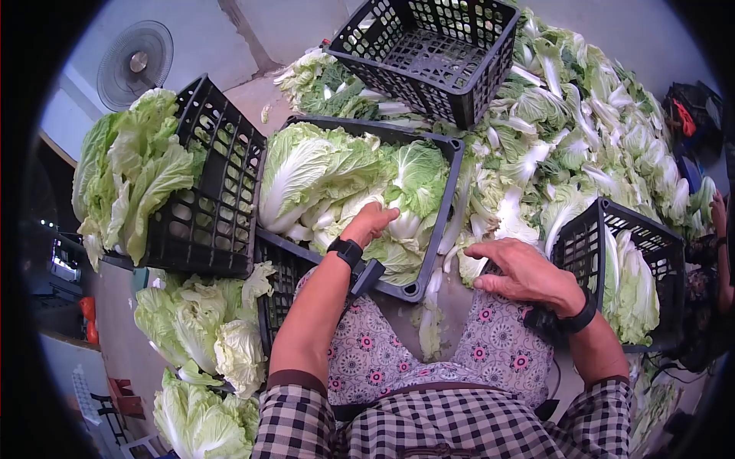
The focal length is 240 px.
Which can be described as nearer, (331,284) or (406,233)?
(331,284)

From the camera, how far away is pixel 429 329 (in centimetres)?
60.6

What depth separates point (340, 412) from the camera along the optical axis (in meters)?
0.31

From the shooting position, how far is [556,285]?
217mm

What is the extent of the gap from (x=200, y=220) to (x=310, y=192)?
23.4 centimetres

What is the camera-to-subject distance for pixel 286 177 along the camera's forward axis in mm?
436

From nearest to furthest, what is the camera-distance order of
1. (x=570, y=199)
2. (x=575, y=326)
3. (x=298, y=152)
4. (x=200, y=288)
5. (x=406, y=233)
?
(x=575, y=326)
(x=200, y=288)
(x=298, y=152)
(x=406, y=233)
(x=570, y=199)

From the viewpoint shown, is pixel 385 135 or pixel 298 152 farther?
pixel 385 135

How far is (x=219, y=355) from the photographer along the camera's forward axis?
0.31m

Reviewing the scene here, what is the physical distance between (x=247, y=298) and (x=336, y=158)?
0.35 meters

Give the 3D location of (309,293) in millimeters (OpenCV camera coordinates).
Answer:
(-95, 73, 273)

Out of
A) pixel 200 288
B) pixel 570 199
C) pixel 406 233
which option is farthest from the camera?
pixel 570 199

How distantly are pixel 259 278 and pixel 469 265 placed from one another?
20.62 inches

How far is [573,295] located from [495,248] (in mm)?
121

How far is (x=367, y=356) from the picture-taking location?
0.35 meters

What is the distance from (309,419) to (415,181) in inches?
17.66

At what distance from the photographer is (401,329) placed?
622mm

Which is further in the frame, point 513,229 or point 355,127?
point 513,229

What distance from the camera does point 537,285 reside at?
8.97 inches

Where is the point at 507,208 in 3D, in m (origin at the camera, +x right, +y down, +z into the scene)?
(0.359, -0.077, 0.632)

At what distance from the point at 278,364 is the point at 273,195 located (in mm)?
352

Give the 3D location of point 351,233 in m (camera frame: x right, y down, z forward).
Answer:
(-0.055, -0.001, 0.358)

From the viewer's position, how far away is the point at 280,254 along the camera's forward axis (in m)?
0.56
